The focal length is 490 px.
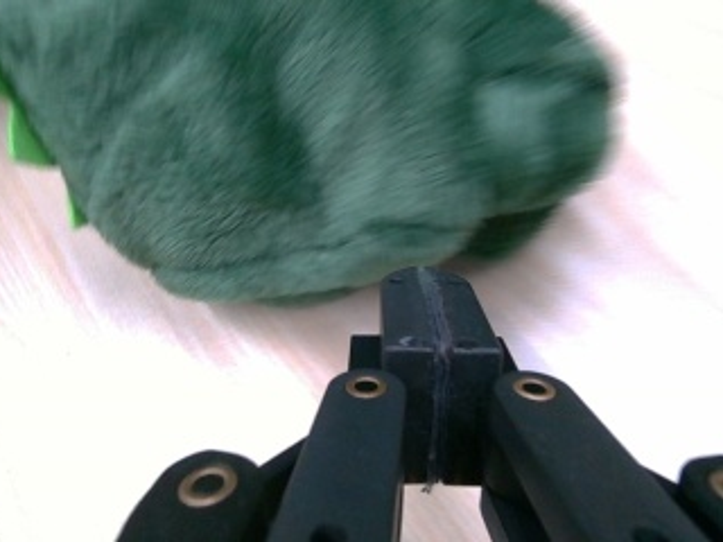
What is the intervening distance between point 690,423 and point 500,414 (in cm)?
8.5

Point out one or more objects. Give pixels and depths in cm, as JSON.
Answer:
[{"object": "plush toy", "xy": [290, 125], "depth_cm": 11.8}]

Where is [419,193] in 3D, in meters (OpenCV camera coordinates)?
(0.014, -0.019, 0.116)

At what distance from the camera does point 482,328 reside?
0.079m

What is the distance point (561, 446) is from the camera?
0.058 meters

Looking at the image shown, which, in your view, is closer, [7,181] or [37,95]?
[37,95]

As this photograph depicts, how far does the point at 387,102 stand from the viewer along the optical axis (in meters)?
0.113

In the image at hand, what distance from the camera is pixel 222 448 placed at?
0.134 m

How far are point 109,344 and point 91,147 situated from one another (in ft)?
0.209

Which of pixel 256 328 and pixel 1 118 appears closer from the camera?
pixel 256 328

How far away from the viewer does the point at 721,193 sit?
5.94 inches

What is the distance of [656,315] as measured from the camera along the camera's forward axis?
13.5 centimetres

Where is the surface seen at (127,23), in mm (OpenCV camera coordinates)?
(-52, -55, 110)

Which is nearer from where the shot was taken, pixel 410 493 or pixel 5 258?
pixel 410 493

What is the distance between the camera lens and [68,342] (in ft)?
0.518

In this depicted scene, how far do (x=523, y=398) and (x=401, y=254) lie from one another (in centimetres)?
5.3

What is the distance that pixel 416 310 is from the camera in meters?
0.085

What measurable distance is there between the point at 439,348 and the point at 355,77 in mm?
68
